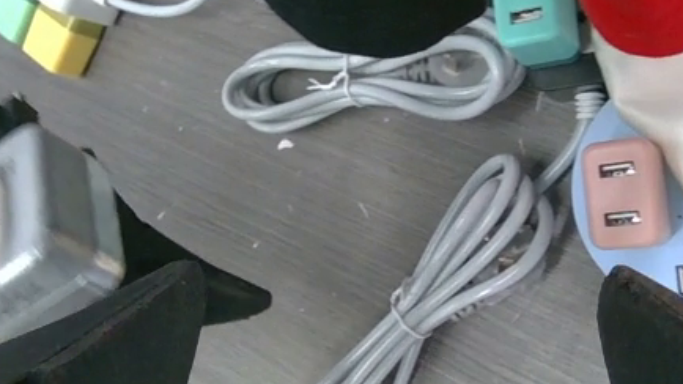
How far do I need to slide sideways to line up with the teal plug seen at (535,10)? (in millimetres) Use signs: + is right.
+52
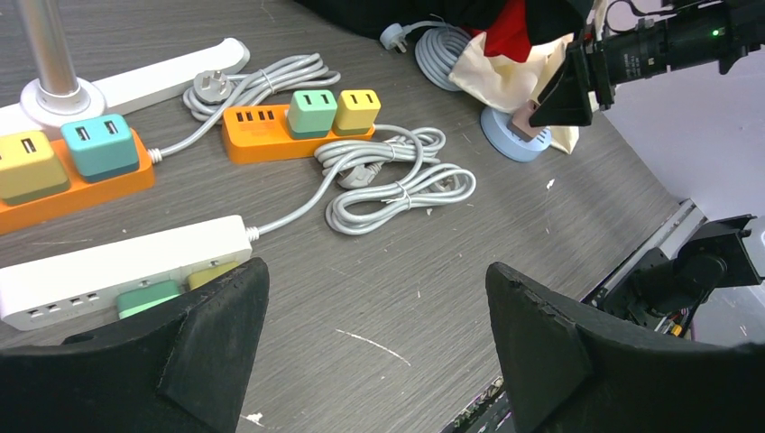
How far do I need to slide sideways to line up with the white power strip seen at (65,286)? (in millimetres) Positive means right.
-206
